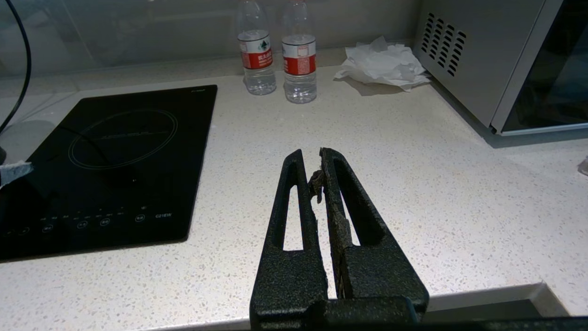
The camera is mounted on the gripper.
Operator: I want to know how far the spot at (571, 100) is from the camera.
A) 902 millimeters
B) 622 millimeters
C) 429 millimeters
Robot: C
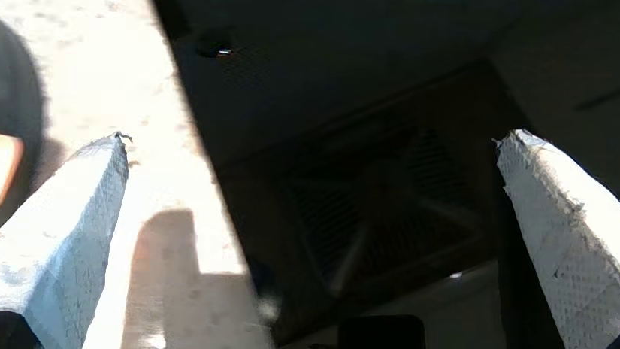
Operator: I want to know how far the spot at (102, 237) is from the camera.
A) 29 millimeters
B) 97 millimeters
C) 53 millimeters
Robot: B
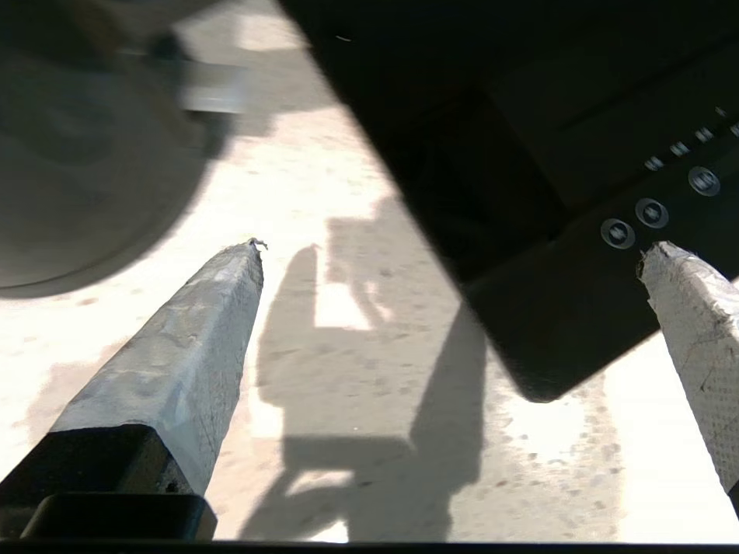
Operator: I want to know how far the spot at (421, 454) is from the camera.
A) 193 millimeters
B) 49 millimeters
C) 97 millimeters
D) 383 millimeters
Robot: A
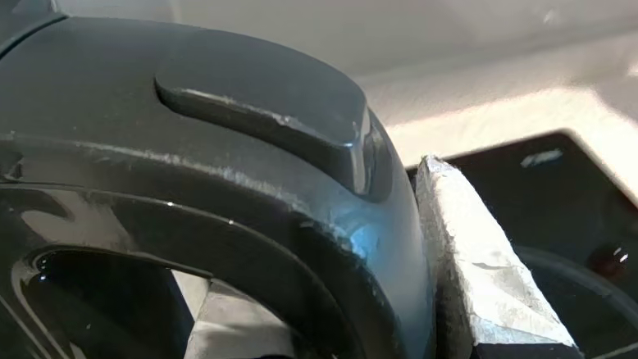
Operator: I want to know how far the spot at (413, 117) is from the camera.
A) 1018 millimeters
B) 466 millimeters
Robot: B
